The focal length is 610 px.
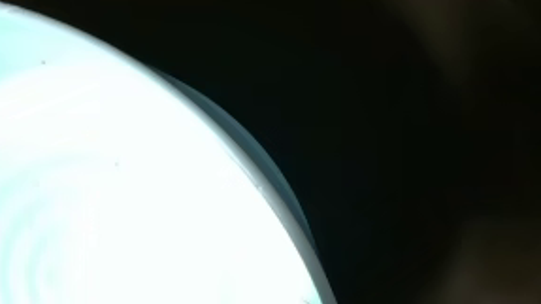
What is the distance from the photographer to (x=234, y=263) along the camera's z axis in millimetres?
120

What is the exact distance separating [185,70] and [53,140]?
0.093 ft

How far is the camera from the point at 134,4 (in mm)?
125

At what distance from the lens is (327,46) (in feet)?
0.391

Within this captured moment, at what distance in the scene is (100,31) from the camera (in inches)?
5.03

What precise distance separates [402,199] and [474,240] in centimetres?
1.7

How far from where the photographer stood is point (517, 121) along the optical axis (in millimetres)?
115

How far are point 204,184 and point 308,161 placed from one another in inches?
0.86

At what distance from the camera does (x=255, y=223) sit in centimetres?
11.8

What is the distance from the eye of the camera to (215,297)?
0.122 meters

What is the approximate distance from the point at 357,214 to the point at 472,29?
43 millimetres

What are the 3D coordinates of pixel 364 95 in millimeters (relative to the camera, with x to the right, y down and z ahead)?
(19, -11, 120)

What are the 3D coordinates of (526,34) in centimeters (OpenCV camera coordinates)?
(4.8, -2.2, 11.1)

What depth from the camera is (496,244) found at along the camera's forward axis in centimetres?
12.0

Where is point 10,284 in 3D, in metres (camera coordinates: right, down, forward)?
(-0.053, 0.027, 0.131)

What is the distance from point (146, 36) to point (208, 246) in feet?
0.143

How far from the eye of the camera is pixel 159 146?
4.57 inches

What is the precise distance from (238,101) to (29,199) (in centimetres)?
4.5
